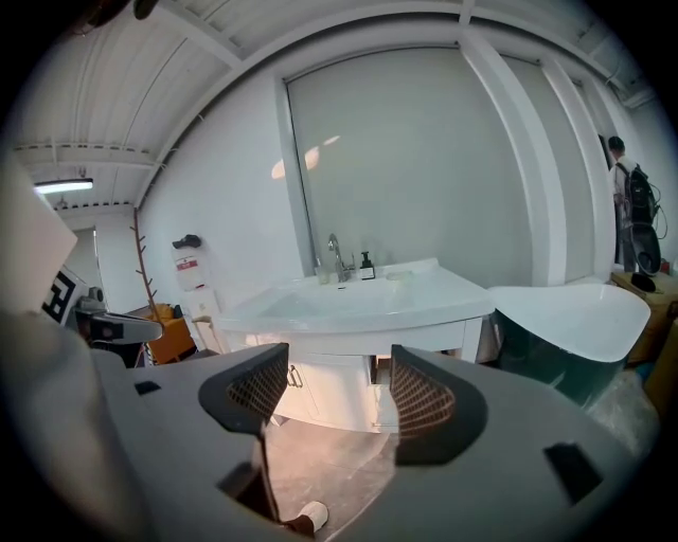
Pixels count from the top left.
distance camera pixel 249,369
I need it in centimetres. Looks like 6.1 cm.
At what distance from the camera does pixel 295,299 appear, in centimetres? 86.6 cm, roughly.
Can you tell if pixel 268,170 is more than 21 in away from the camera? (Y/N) Y
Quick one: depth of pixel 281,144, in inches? The depth is 34.4 in.
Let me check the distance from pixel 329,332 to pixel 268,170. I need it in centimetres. Looks like 107.0 cm.
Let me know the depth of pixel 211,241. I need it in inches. It's roughly 47.5 in from the lens.
